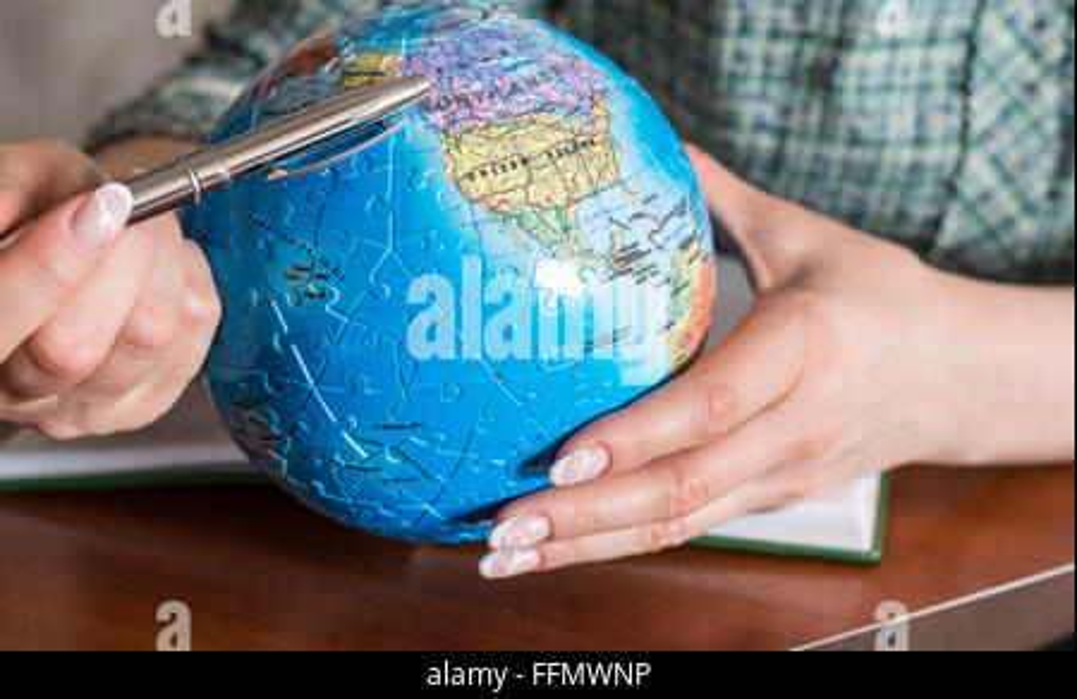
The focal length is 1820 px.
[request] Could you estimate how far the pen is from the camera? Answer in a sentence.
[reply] The z-distance from the camera to the pen is 47.5 centimeters.
